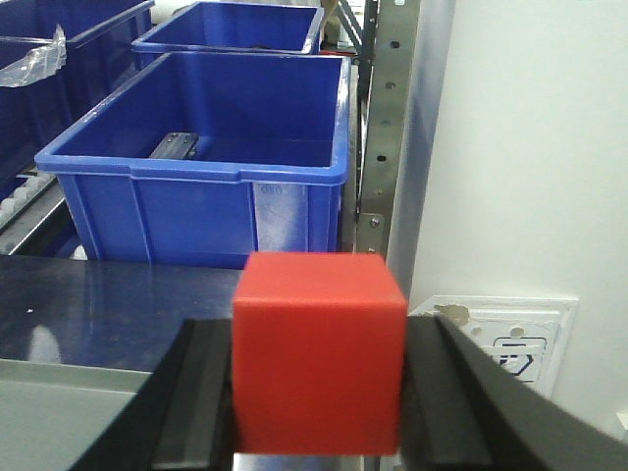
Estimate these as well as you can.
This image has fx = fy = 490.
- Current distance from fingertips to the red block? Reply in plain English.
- Straight-line range from the fingertips to the red block: 35 mm.
